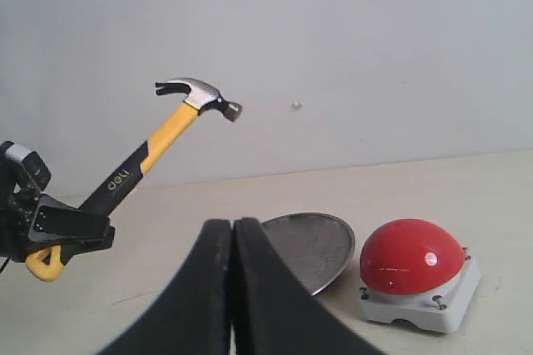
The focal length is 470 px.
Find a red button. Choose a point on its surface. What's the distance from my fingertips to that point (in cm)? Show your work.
Where the fingertips would meet: at (232, 254), depth ≈ 12.0 cm
Red button: at (411, 255), depth ≈ 41.7 cm
Ahead = object depth − fingertip depth = 41.7 − 12.0 = 29.7 cm
Right of the fingertips ≈ 16.2 cm
Down from the fingertips ≈ 8.4 cm
Straight-line distance = √(ahead² + right² + down²) = √(29.7² + 16.2² + 8.4²) = 34.9 cm
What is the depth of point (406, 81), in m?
0.694
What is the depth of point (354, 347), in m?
0.065
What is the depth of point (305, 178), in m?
0.837
